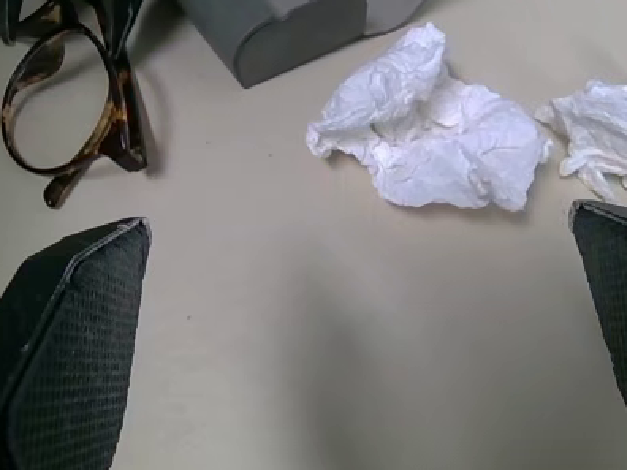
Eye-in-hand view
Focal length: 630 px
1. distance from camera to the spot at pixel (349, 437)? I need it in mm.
about 168 mm
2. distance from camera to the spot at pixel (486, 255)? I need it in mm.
about 203 mm
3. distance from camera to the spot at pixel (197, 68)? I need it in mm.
about 233 mm
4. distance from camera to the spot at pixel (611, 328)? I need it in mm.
about 92 mm
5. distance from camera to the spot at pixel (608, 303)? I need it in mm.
about 93 mm
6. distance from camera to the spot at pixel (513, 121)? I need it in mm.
about 210 mm
